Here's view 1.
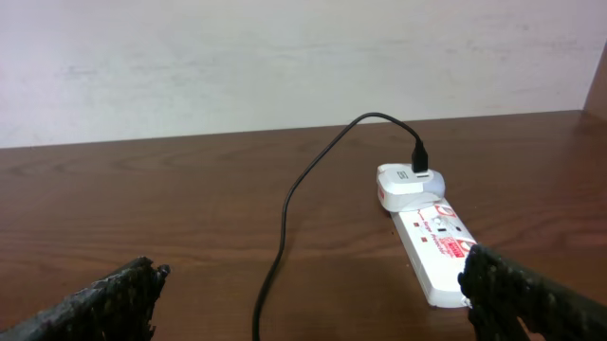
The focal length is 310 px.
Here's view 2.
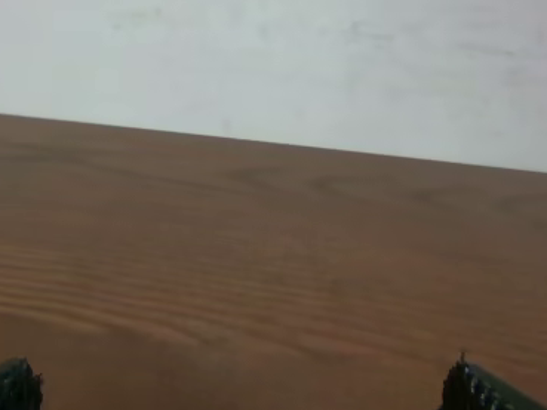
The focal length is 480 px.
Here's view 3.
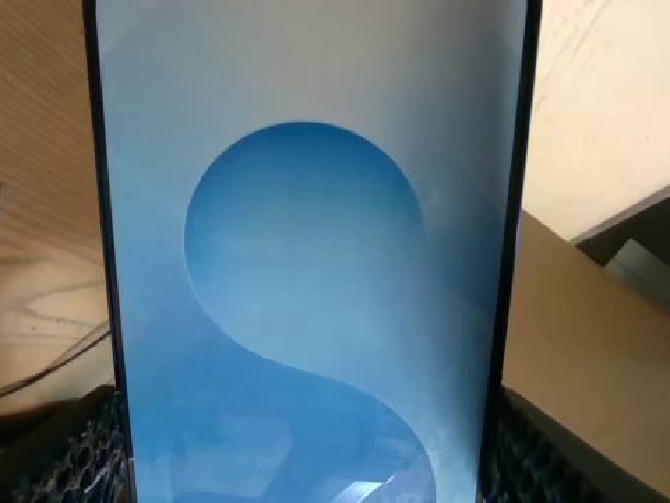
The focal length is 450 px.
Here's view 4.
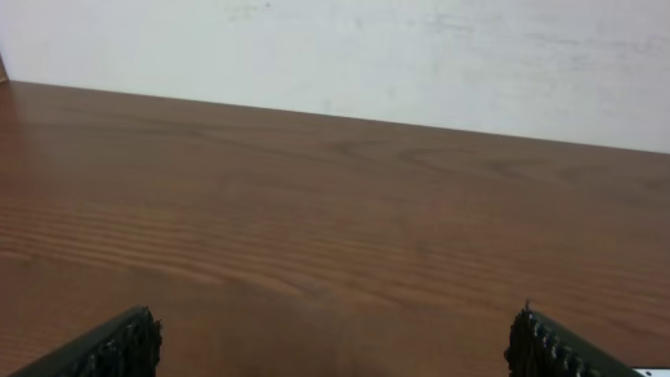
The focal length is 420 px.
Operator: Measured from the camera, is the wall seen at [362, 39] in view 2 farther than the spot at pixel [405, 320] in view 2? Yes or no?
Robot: Yes.
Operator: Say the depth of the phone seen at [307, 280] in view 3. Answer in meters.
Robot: 0.085m.
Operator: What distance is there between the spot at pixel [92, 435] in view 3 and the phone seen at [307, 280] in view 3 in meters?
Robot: 0.046m.
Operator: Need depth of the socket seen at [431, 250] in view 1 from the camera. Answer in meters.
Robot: 0.293m.
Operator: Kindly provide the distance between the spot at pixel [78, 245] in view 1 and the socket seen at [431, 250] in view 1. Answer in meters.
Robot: 0.403m.
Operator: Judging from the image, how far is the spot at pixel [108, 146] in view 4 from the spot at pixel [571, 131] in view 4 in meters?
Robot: 0.625m.
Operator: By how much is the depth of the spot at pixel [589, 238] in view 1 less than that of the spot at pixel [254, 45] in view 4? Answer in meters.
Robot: 0.269m.
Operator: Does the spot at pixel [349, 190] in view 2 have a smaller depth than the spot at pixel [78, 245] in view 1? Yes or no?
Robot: No.
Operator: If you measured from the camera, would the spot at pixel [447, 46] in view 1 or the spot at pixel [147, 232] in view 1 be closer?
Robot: The spot at pixel [147, 232] in view 1.
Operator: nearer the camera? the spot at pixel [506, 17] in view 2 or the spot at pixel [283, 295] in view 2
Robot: The spot at pixel [283, 295] in view 2.
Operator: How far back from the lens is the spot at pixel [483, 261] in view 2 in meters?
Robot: 0.437m.
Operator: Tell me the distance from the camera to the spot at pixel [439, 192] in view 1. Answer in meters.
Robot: 0.339m.
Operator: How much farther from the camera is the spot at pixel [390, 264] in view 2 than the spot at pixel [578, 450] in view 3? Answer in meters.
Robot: 0.349m.
